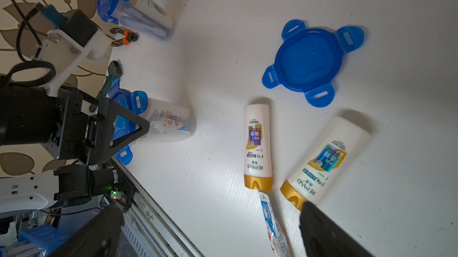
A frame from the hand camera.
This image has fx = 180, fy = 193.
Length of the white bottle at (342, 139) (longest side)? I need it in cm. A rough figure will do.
12 centimeters
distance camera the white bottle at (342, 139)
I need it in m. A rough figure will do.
0.20 meters
